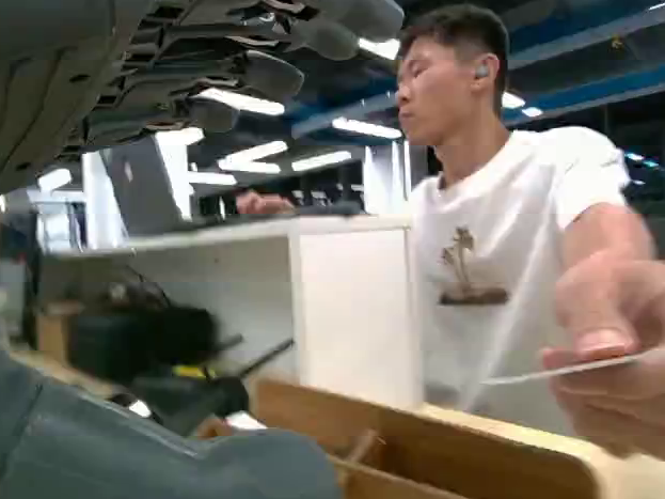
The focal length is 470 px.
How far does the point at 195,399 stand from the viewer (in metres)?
0.48

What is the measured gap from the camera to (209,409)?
1.530 feet

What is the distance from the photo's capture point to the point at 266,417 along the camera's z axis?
26.9cm

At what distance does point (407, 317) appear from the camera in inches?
21.33

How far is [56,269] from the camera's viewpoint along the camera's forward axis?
103.5 cm

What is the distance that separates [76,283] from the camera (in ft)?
3.25

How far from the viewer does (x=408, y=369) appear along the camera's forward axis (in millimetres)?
541

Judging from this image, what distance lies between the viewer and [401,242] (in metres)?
0.54

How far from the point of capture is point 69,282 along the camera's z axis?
3.294 feet
